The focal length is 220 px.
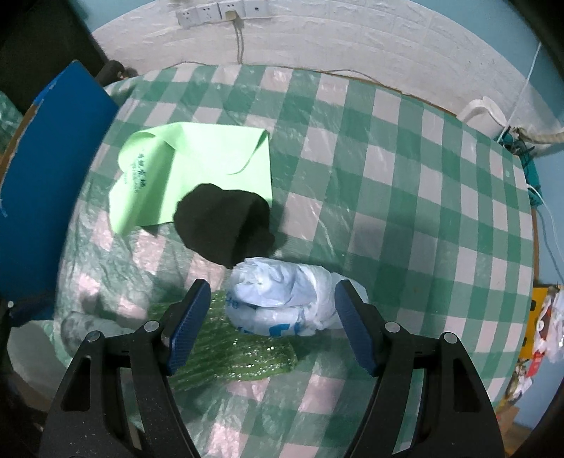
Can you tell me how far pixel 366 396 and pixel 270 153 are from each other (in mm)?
232

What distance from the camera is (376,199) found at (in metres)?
0.176

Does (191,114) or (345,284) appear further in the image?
(191,114)

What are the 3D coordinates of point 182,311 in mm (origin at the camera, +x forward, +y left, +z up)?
(83, 39, -36)

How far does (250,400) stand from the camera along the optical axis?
0.133 metres

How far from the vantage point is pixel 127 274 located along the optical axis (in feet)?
0.543

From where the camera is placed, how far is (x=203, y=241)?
0.136 m

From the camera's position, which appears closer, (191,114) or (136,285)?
(136,285)

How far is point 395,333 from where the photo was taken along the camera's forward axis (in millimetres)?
67

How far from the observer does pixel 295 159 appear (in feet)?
0.610

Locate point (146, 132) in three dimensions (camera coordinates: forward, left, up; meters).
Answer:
(0.177, 0.128, 0.097)

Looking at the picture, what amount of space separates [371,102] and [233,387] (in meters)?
0.292

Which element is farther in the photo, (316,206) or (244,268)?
(316,206)

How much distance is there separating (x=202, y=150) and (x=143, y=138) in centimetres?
7.1

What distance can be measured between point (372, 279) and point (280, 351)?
0.093 metres

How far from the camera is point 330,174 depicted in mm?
182

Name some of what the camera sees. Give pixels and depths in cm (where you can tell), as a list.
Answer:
- green-and-white checked plastic cloth (405, 148): 17.9 cm
- white plastic jug (481, 109)

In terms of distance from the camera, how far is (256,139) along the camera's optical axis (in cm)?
18.9
